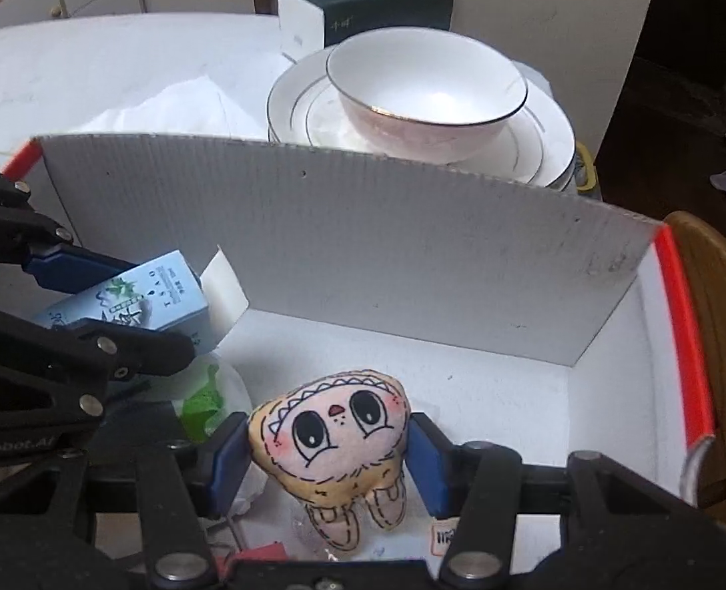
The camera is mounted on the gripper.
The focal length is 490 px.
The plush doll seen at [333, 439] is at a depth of 12.6 cm.
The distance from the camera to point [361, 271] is 21.9 cm.
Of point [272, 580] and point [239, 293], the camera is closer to point [272, 580].
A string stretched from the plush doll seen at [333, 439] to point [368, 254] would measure 10.1 cm.
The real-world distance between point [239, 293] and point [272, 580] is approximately 13.9 cm.
